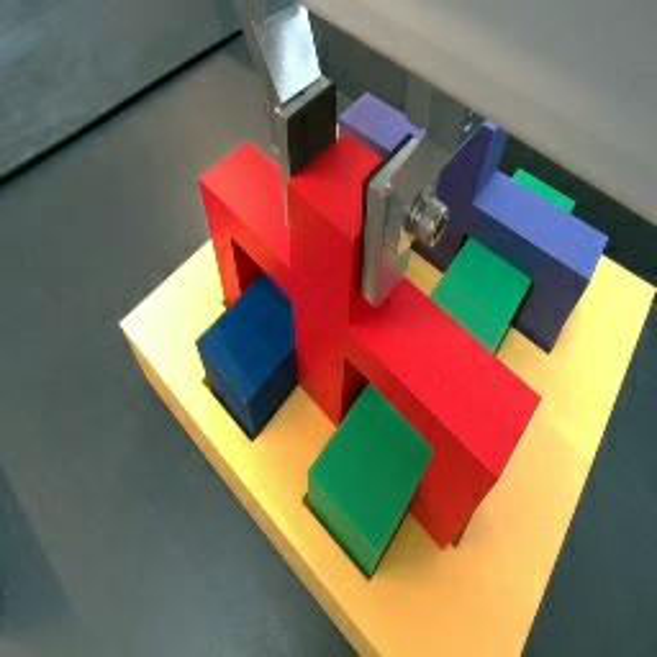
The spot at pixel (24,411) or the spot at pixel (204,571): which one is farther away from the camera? the spot at pixel (24,411)
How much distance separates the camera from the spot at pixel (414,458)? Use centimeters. around 16.7 cm
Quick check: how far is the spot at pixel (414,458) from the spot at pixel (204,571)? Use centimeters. around 13.2 cm
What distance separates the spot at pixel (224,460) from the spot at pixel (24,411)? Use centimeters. around 16.2 cm
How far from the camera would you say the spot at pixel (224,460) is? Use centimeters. around 19.7 cm
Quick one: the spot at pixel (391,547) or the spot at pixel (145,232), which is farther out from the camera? the spot at pixel (145,232)
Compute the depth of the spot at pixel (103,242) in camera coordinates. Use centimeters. around 32.8 cm
